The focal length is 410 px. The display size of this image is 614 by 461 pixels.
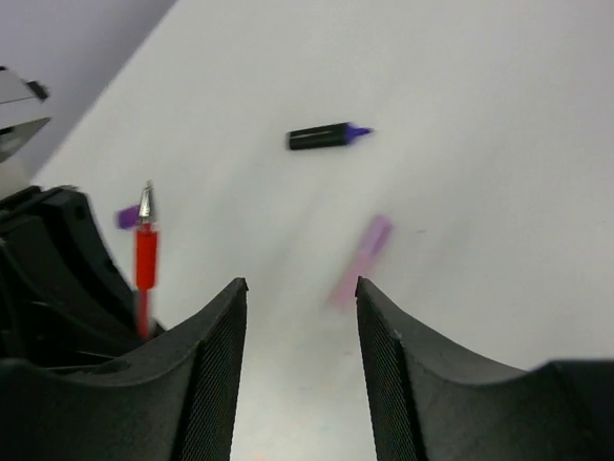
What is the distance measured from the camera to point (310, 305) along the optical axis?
411 millimetres

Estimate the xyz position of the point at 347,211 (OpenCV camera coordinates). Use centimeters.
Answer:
(4.3, -2.0, 43.6)

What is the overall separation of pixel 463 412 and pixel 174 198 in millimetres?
504

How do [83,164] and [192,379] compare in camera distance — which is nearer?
[192,379]

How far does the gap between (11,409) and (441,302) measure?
1.226 feet

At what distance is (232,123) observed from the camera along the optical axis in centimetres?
53.1

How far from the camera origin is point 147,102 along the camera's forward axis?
59.7 centimetres

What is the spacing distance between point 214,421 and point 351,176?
0.38m

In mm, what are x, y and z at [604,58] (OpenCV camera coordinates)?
(300, -174, 412)

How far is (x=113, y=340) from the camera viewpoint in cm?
19.8

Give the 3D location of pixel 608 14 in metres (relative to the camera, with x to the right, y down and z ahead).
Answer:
(0.316, -0.227, 0.429)

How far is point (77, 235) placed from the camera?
203 mm

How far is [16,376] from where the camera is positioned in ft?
0.12

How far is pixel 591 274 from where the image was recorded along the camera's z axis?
345 mm

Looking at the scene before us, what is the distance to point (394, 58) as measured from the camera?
49.0cm

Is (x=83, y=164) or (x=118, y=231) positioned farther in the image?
(x=83, y=164)

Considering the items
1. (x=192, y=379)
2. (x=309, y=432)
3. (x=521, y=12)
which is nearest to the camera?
(x=192, y=379)

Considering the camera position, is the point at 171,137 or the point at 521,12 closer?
the point at 521,12

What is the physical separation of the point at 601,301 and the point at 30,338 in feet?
1.31

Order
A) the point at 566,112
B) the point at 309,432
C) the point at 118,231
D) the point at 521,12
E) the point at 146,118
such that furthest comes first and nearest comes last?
the point at 146,118, the point at 118,231, the point at 521,12, the point at 566,112, the point at 309,432

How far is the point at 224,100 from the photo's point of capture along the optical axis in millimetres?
550

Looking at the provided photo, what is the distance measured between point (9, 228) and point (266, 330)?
276mm

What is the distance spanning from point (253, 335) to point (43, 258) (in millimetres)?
261
